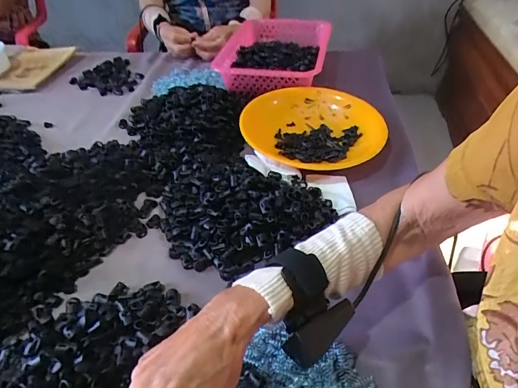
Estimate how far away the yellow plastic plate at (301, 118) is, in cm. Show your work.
Opposite edges: (239, 129), (388, 129)
True size ≈ 25.7 cm
Apparent size = 388 - 239 = 149 px
Focal length ≈ 360 px
Distance from the camera = focal length · true size / apparent size = 360 · 25.7 / 149 = 62.1 cm
